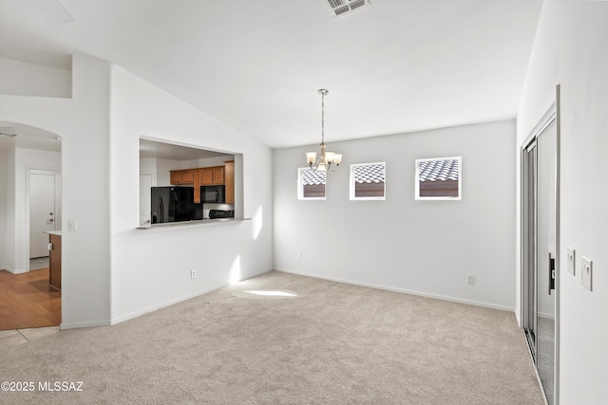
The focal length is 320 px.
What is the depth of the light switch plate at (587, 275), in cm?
129.2
